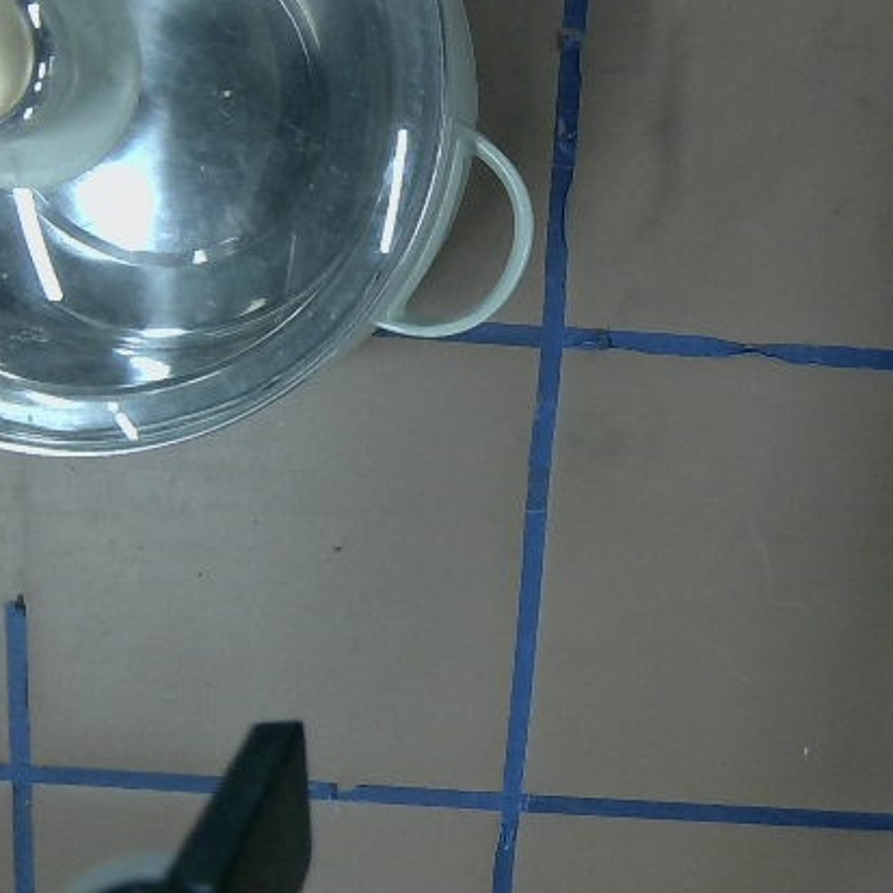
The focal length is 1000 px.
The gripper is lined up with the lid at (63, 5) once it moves 13.6 centimeters to the left and 14.6 centimeters up.
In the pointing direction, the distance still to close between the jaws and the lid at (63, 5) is 11.7 centimeters.
